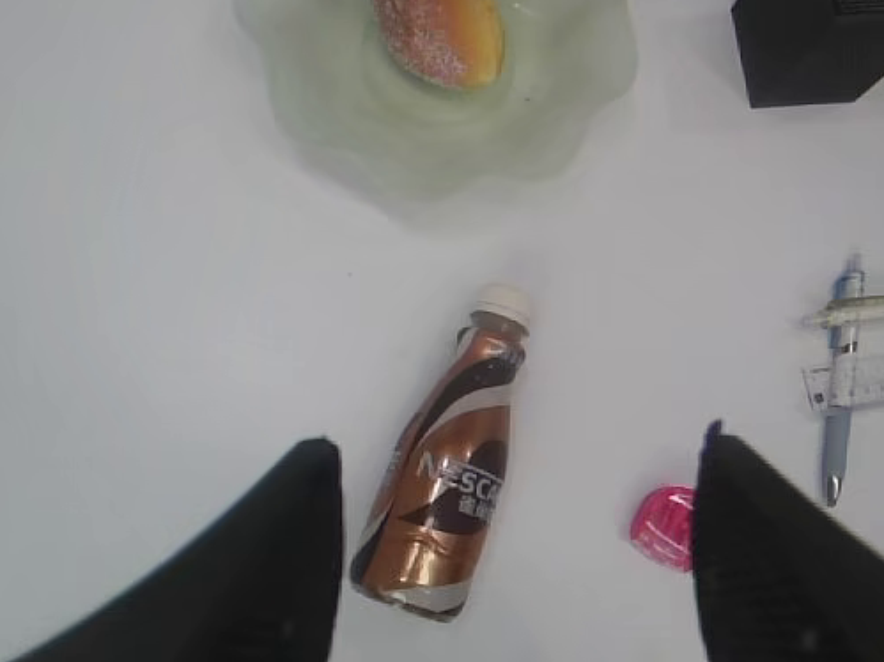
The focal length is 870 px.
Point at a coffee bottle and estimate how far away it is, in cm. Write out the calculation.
Position in the image: (450, 485)
Endpoints: (399, 607), (512, 300)
Span in the image = √((512 − 399)² + (607 − 300)²) = 327 px
Real span ≈ 15.7 cm
Distance from the camera = focal length × real span ÷ span in the image = 870 × 15.7 ÷ 327 = 41.8 cm
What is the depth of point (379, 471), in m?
0.462
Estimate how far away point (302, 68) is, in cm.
47.6
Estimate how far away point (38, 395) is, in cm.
44.9
